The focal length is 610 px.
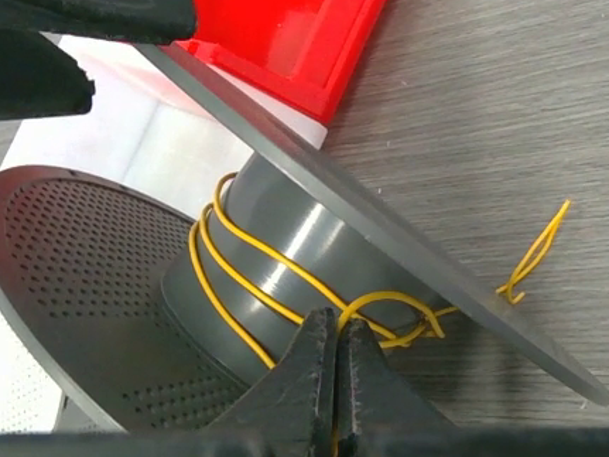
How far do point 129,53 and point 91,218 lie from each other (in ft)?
0.61

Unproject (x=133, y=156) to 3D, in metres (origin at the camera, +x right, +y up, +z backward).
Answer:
(-0.120, 0.050, -0.445)

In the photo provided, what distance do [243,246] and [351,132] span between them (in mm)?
186

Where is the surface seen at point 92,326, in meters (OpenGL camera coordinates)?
(-0.056, -0.026, -0.165)

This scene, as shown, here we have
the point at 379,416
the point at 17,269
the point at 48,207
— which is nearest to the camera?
the point at 379,416

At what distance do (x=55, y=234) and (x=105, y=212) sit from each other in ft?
0.10

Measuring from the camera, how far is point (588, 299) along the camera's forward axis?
0.25m

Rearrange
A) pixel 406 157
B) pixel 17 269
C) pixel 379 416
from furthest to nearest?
pixel 406 157 > pixel 17 269 > pixel 379 416

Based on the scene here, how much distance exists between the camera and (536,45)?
30.3 centimetres

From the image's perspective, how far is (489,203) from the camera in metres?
0.29

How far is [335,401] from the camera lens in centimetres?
9.7

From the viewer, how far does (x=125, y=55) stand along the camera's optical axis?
0.37 m

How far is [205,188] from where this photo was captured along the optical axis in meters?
0.40

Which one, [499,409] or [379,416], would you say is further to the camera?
[499,409]

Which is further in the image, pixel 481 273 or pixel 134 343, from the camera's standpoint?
pixel 481 273

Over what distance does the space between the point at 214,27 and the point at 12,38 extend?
0.934 feet

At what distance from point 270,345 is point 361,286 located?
1.26 inches

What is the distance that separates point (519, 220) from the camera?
0.28 meters

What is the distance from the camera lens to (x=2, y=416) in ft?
1.13

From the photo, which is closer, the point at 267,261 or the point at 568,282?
the point at 267,261

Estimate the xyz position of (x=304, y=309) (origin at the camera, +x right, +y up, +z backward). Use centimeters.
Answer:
(0.0, -2.3, -17.6)

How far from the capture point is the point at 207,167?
406 mm
